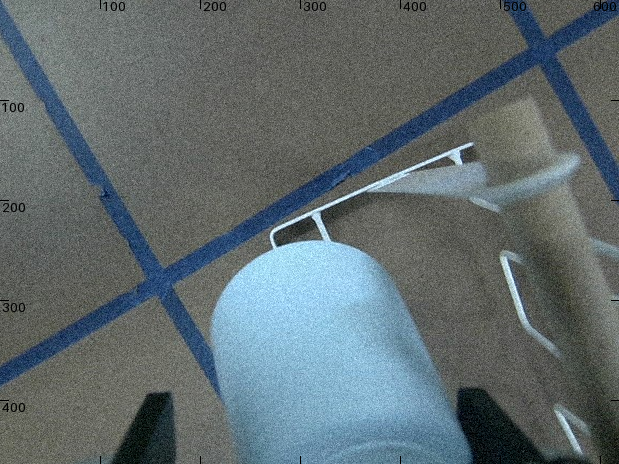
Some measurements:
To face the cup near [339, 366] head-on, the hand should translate 0.5 centimeters to the right and 2.4 centimeters up.
